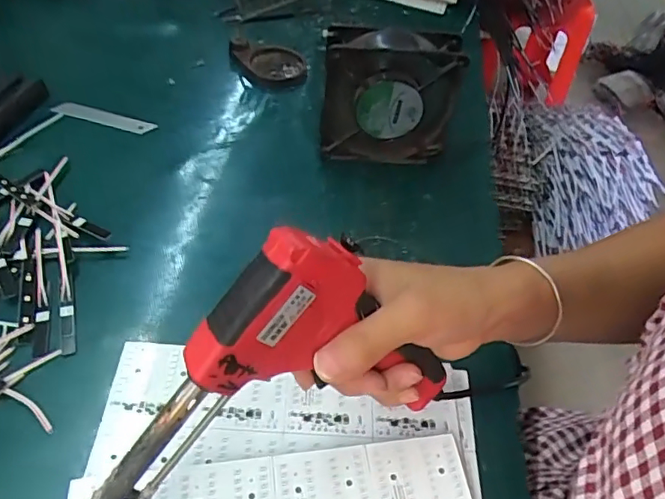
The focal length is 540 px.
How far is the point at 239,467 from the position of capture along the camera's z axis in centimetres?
31.9

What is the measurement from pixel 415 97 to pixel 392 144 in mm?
57

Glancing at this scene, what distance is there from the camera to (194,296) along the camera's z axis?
413 mm

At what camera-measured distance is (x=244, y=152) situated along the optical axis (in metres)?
0.523

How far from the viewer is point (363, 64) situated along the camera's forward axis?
0.449 metres

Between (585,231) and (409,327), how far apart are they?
2.663 feet

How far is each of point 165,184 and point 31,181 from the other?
11.1 cm

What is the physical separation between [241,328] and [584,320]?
0.234m

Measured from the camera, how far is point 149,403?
347 mm

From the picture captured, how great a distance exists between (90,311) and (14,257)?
79 mm

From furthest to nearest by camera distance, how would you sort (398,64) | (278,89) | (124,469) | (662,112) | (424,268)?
(662,112) → (278,89) → (398,64) → (424,268) → (124,469)

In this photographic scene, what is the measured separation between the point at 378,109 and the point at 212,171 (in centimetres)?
16.2

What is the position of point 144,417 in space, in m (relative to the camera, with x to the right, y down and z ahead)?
(-0.118, 0.106, 0.341)

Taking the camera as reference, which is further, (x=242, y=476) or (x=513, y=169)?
(x=513, y=169)

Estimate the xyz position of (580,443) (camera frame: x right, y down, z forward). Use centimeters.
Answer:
(20.4, 15.9, 44.4)

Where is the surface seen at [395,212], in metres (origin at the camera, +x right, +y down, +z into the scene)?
(0.057, -0.034, 0.493)

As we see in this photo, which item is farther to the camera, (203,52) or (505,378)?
(203,52)

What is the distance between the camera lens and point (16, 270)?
1.330ft

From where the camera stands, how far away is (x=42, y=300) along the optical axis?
0.390m

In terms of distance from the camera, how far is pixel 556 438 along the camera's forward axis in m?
0.443

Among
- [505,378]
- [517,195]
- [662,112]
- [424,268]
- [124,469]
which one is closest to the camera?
[124,469]

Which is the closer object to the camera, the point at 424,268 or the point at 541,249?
the point at 424,268

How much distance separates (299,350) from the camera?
26.4 centimetres
